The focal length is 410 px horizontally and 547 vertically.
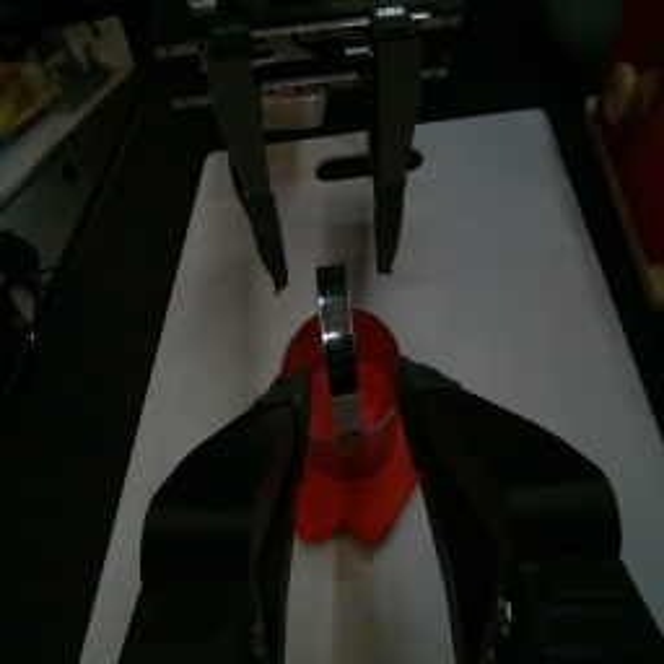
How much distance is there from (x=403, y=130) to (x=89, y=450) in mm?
219

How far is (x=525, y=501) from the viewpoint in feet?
0.23

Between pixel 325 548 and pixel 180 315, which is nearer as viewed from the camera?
pixel 325 548

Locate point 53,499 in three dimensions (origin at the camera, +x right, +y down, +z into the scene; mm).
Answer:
(-156, 71, 226)

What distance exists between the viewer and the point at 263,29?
177 mm

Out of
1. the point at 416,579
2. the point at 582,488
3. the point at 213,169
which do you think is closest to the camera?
the point at 582,488

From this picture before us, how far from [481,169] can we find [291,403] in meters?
0.25

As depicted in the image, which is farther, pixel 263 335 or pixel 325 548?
pixel 263 335

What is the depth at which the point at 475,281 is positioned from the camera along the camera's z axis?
25.7cm

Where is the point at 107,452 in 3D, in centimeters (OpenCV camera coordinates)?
(-13.1, 5.3, 23.5)

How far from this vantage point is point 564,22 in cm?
32.0

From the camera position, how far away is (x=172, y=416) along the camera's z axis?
0.24 metres

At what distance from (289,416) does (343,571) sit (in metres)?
0.11

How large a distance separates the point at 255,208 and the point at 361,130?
18.6 centimetres

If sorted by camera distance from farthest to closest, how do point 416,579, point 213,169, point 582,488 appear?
point 213,169 > point 416,579 > point 582,488

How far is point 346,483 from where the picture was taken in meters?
0.20

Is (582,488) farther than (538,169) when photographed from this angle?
No

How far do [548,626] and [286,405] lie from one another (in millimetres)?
68

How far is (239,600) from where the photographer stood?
2.70 inches

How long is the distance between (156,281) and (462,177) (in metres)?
0.23

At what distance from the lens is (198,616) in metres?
0.07

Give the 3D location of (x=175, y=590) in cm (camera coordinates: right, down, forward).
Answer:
(-2.7, 3.4, 7.0)

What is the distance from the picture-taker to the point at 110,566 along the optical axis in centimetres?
20.2
